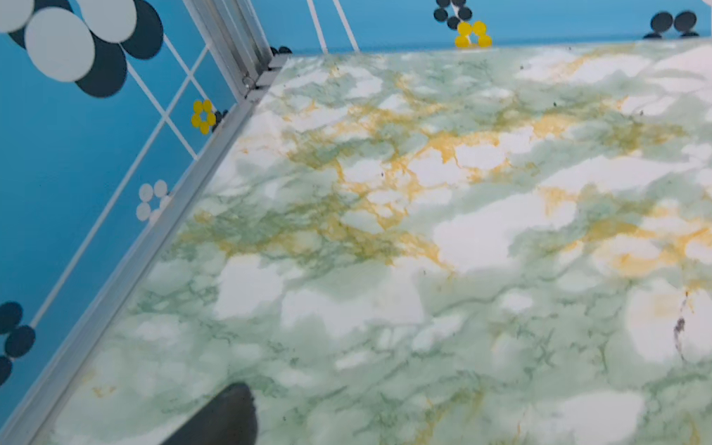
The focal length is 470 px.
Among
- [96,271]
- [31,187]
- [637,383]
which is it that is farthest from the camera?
[96,271]

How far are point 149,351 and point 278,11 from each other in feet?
1.04

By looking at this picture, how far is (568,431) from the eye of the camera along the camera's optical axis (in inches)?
8.47

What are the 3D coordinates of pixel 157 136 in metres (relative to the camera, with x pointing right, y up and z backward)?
(-0.164, 0.075, -0.461)

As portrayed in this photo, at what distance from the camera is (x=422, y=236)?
0.30 m

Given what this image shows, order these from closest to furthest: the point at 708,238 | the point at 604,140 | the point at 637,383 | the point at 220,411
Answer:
the point at 220,411 < the point at 637,383 < the point at 708,238 < the point at 604,140

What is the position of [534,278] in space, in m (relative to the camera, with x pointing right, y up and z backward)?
(0.102, -0.030, -0.262)

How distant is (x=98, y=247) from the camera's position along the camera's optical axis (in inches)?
16.63

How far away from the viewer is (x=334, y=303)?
0.974 ft

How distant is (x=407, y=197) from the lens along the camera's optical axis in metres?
0.33

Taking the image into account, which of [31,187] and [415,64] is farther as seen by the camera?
[415,64]

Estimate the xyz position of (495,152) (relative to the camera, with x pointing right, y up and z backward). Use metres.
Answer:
(0.102, 0.047, -0.329)

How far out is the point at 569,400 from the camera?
0.22m

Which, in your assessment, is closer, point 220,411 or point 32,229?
point 220,411

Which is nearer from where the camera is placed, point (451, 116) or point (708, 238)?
point (708, 238)

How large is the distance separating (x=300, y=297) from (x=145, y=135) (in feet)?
0.76

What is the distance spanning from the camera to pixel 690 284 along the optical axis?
0.748 ft

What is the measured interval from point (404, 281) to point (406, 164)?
93mm

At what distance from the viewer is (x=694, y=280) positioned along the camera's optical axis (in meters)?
0.23

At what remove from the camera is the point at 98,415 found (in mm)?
305

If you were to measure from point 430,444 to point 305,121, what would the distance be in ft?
0.86

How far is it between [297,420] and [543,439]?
0.12 m

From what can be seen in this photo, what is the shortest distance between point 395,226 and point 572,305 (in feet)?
0.40
